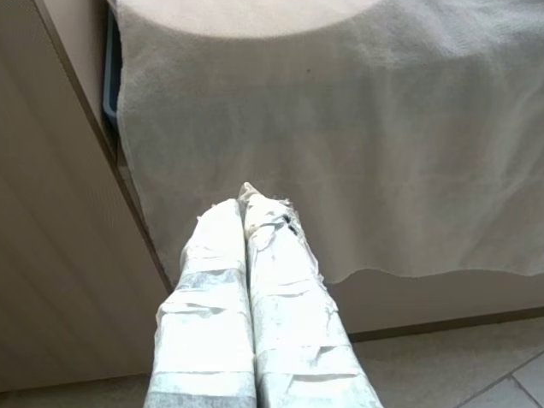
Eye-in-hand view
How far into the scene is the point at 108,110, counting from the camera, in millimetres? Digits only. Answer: 370
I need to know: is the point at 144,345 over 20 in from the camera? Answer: yes
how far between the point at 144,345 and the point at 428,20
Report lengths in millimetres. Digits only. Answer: 436
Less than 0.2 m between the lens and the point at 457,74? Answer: no
